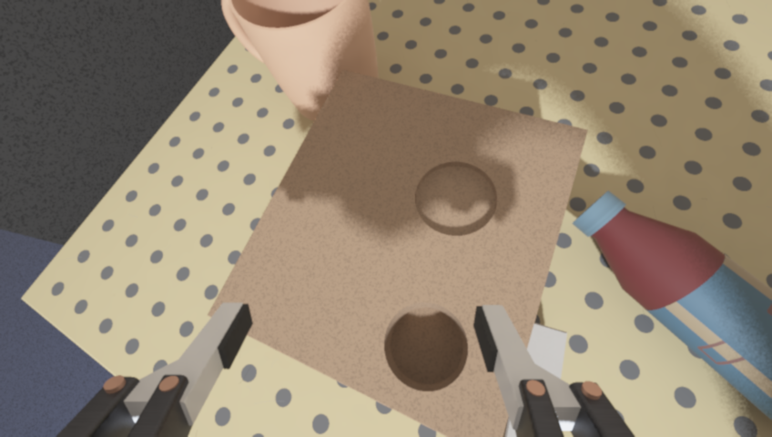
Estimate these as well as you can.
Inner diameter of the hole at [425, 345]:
4cm
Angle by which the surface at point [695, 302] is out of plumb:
51 degrees
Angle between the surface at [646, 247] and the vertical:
59 degrees
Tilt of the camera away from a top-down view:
21 degrees
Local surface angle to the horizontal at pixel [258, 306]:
0 degrees
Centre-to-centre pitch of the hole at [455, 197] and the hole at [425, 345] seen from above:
8cm
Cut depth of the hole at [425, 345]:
3cm
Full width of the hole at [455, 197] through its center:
5cm
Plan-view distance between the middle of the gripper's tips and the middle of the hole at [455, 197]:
8cm
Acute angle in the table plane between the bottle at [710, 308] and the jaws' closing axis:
50 degrees
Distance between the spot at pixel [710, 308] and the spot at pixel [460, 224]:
13cm
